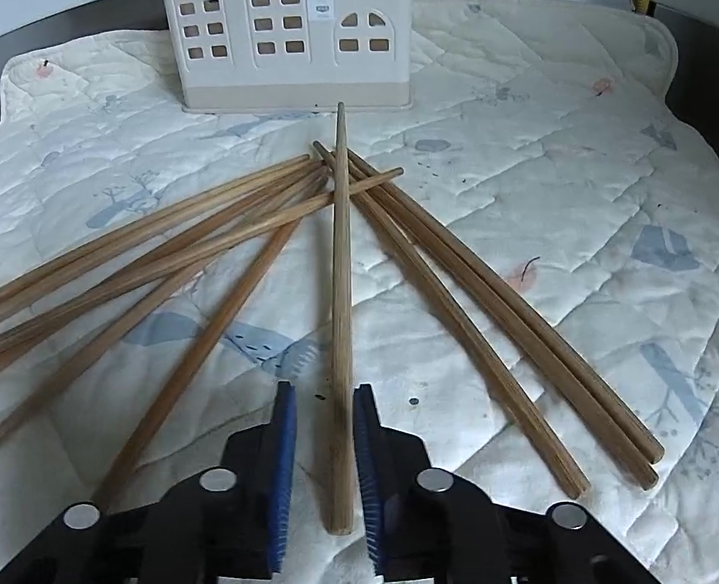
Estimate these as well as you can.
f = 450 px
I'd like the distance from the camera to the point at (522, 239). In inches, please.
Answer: 8.2 in
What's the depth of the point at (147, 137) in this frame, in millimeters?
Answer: 304 mm
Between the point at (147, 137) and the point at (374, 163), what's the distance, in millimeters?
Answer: 185 mm
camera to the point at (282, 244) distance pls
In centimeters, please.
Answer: 20.2 cm
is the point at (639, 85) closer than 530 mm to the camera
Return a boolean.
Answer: true
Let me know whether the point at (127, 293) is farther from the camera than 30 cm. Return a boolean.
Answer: false
